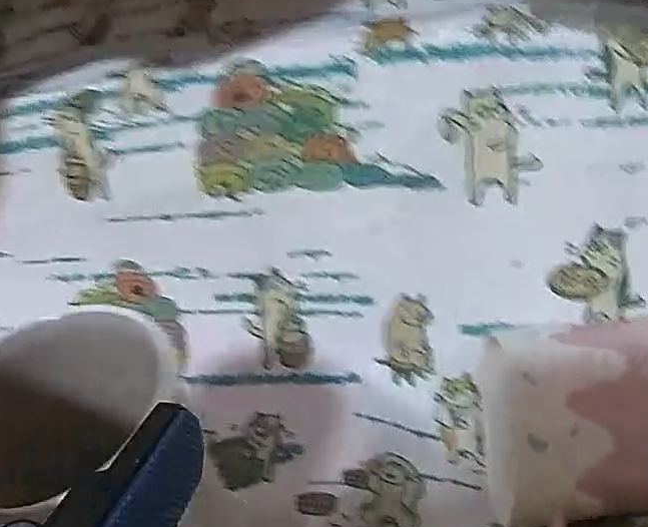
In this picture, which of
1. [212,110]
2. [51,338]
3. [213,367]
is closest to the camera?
[51,338]

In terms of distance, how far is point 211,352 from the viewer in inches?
12.51

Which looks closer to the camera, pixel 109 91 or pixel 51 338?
pixel 51 338

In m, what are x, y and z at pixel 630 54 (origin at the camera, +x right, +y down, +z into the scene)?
(0.131, -0.092, 0.233)

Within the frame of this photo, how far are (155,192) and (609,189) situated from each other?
213mm

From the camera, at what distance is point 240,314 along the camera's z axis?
31.4 centimetres

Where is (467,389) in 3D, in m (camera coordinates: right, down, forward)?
(0.067, 0.061, 0.284)

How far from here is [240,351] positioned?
31.5 cm

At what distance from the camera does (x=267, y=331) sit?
1.026 ft

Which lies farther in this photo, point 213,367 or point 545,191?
point 213,367

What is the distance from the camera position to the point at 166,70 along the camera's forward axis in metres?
0.27

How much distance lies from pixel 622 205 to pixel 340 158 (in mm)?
129

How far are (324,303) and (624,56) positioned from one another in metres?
0.18

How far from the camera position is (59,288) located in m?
0.33

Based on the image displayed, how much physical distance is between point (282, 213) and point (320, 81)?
0.211 ft

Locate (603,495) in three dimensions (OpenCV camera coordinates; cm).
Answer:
(9.7, 8.5, 19.3)

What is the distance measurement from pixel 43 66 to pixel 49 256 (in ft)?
0.36

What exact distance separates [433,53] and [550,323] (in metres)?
0.13

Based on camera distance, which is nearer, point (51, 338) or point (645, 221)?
point (51, 338)

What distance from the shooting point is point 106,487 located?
0.299 feet

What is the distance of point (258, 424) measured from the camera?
28.4 centimetres

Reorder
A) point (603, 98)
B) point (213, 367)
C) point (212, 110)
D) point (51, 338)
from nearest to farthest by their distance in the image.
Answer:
point (51, 338) → point (603, 98) → point (212, 110) → point (213, 367)

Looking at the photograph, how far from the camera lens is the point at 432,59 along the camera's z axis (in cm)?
24.8
